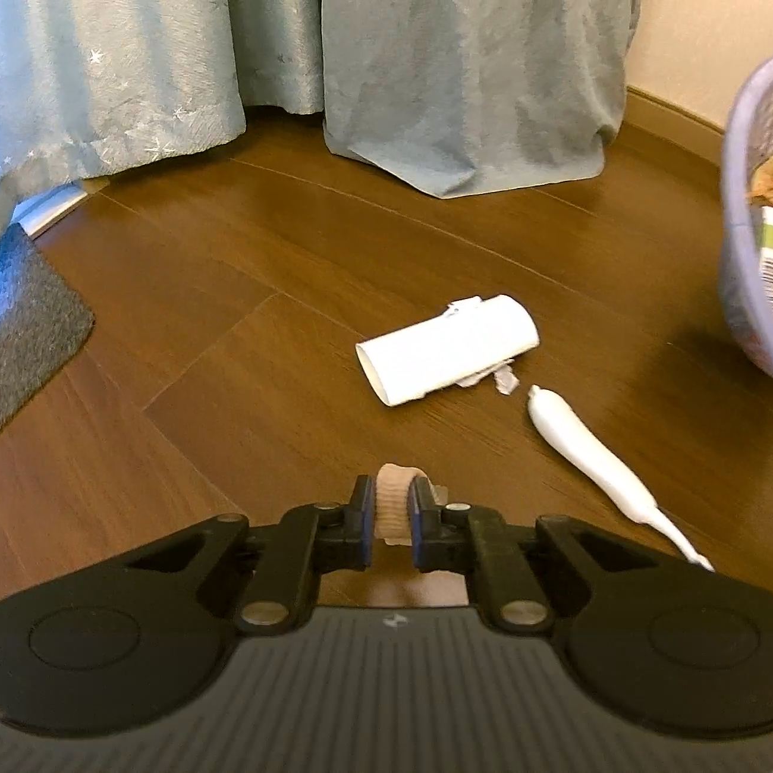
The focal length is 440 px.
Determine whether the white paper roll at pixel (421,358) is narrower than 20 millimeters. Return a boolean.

False

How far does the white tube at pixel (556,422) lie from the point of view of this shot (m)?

0.250 meters or so.

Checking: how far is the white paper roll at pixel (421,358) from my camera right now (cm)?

Around 26.2 centimeters.

